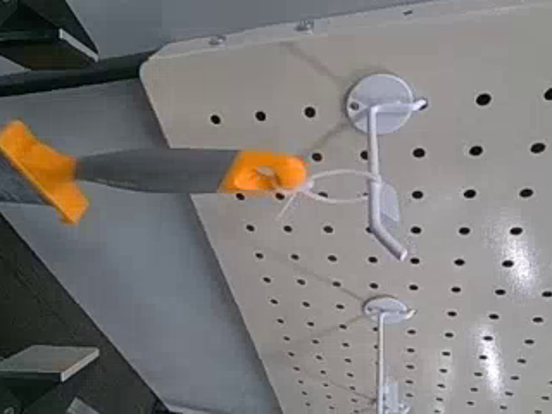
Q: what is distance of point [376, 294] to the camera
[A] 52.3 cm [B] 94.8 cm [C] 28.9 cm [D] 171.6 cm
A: C
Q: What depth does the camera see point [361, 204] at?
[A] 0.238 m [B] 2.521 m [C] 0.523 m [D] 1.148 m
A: A
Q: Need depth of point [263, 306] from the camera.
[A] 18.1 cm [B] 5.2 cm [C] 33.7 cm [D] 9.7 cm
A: C
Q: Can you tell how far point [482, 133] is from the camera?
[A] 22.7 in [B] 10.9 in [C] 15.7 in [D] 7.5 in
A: D
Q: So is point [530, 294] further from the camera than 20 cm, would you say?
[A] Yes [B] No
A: A
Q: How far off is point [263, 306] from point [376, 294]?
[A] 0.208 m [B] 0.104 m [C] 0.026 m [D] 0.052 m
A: B
